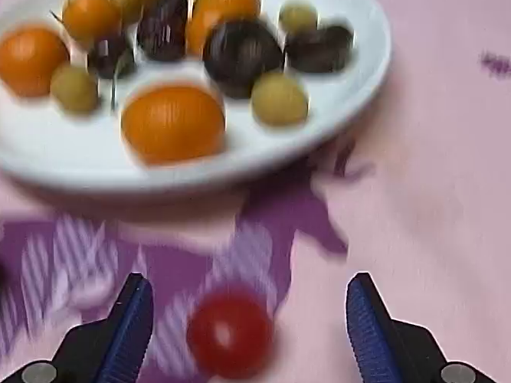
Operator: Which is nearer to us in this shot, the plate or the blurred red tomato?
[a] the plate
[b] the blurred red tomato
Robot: b
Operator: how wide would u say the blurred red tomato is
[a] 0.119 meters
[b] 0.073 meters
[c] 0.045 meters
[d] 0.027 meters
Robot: d
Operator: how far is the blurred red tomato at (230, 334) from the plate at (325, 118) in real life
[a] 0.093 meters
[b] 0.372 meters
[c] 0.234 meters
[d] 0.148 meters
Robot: a
